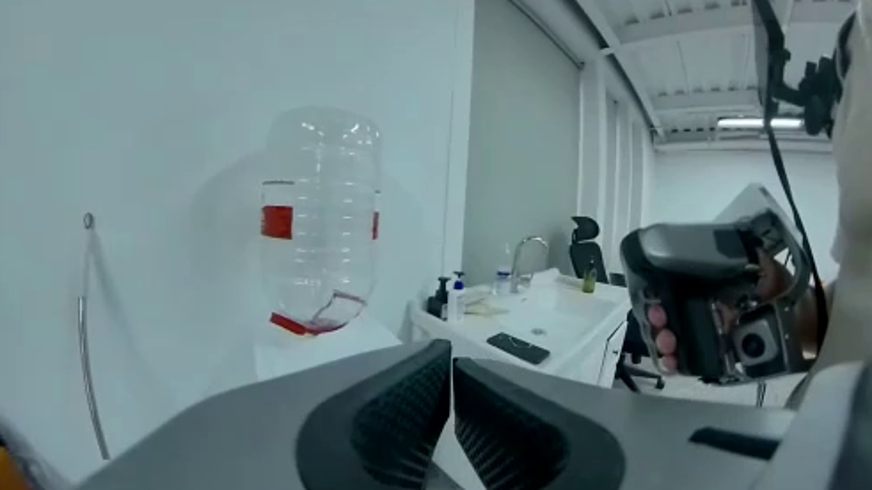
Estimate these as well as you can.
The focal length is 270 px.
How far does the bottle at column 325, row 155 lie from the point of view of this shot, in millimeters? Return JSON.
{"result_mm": 465}

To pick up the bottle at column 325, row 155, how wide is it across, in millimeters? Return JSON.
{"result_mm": 217}

